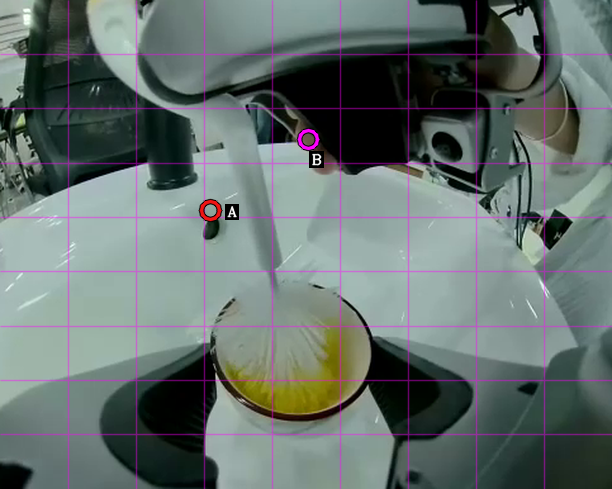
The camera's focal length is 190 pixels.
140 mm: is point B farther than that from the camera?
nope
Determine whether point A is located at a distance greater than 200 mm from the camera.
nope
